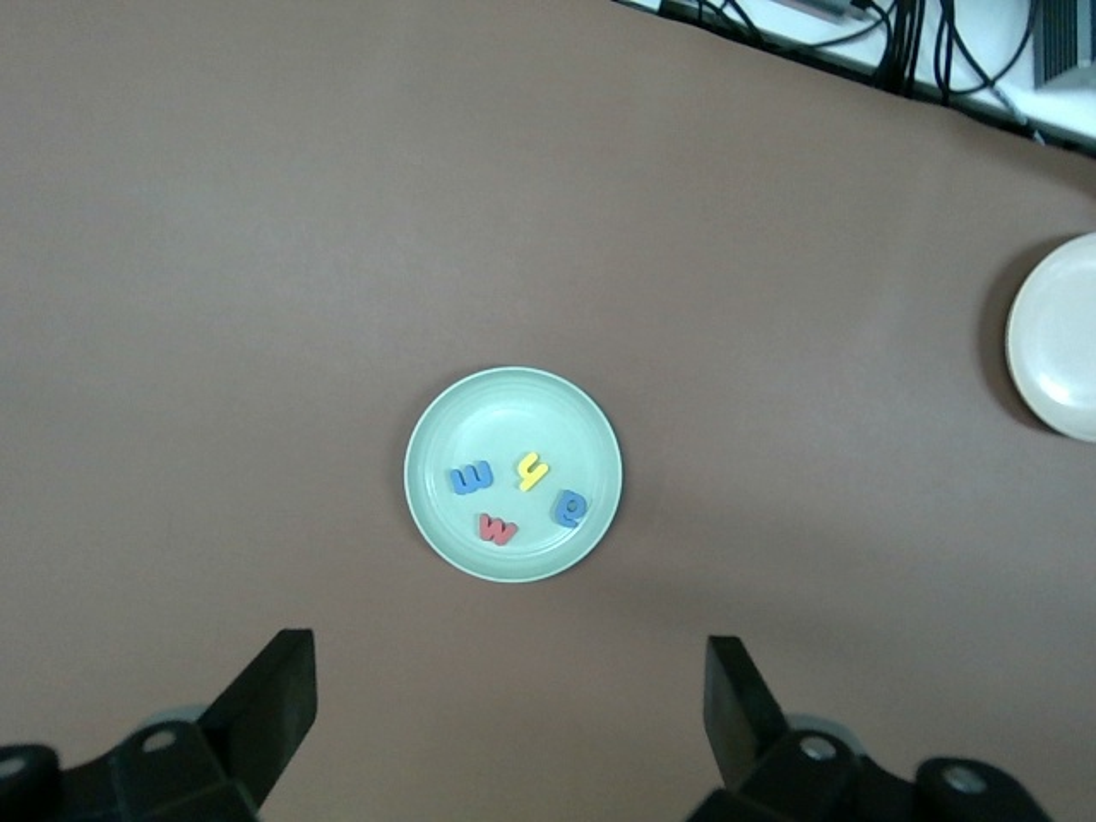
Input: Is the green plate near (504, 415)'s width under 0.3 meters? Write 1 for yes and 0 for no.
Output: 1
